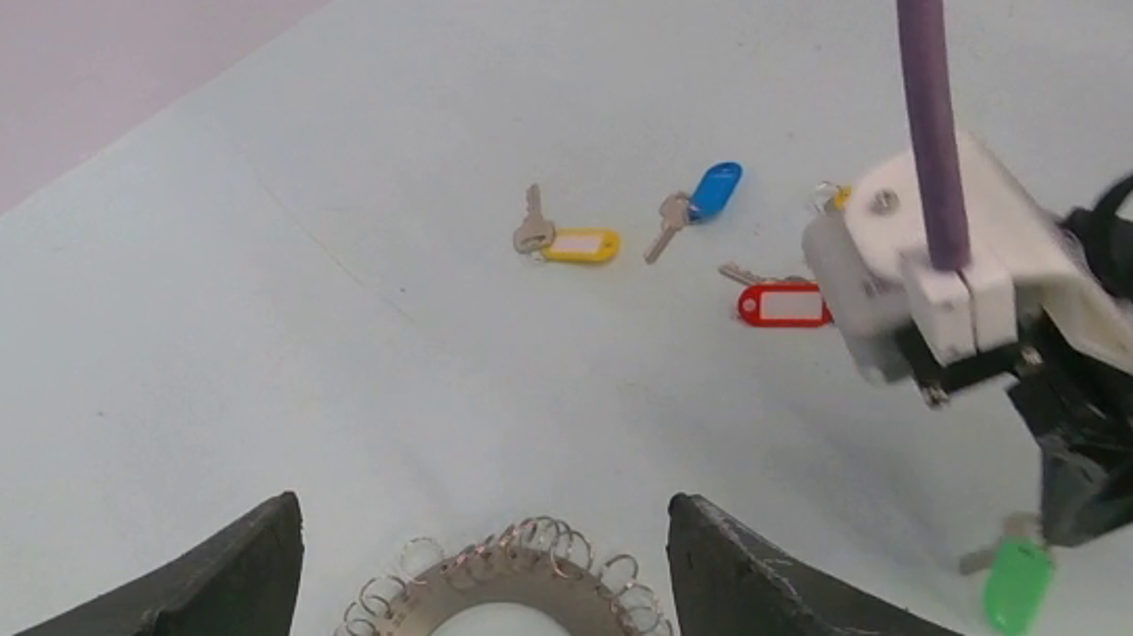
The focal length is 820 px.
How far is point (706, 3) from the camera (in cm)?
55.6
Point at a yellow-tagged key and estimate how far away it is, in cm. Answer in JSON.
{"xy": [574, 245], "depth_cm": 46.9}
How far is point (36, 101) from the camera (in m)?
0.579
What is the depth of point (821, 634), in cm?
8.6
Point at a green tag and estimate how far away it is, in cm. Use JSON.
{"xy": [1023, 566], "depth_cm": 31.0}
